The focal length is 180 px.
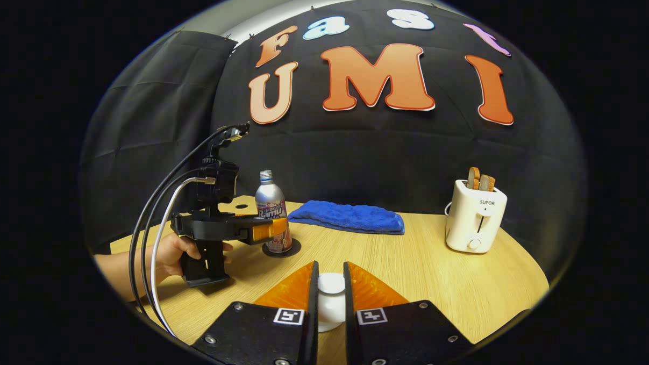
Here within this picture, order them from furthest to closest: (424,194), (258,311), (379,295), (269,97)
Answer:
(269,97)
(424,194)
(379,295)
(258,311)

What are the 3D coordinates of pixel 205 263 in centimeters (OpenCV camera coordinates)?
(-17.9, 13.2, 18.1)

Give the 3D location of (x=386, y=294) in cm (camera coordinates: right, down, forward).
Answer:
(4.0, 8.3, 8.4)

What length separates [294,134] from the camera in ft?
2.08

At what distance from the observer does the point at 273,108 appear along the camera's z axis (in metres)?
0.65

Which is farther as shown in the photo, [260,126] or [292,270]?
[260,126]

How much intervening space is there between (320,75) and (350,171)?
43.0 cm

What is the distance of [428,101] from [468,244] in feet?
1.47

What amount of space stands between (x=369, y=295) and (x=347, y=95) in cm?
59.4

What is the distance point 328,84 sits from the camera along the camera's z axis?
0.53 metres

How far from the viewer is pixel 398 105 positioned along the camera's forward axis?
441 mm

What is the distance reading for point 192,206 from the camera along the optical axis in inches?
26.53

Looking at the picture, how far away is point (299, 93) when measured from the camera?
0.58 metres

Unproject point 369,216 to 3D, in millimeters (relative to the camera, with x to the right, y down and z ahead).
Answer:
(136, 116, 501)

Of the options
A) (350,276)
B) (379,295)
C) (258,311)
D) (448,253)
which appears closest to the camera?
(258,311)

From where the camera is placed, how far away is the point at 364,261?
12.20 inches

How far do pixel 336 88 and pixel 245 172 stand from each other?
60.7 centimetres

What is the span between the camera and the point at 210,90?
74.5cm

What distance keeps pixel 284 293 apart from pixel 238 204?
0.71 metres

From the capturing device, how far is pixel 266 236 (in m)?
0.24

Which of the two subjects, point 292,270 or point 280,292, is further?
point 292,270

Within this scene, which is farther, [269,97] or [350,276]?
[269,97]

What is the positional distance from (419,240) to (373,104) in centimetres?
47.1
